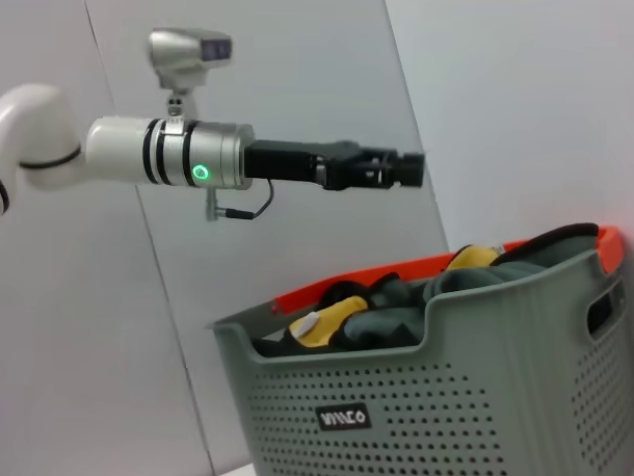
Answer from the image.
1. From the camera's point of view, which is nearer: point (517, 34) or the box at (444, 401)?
The box at (444, 401).
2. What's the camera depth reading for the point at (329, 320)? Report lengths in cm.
~60.9 cm.
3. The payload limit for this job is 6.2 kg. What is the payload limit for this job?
The payload limit is 6.2 kg.
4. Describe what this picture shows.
A white and silver robot arm with a black gripper reaches out above a grey plastic basket holding dark and yellow fabric items.
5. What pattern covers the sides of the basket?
Rows of small holes
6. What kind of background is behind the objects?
Plain pale wall panels
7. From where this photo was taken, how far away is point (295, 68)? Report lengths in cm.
~80.0 cm.
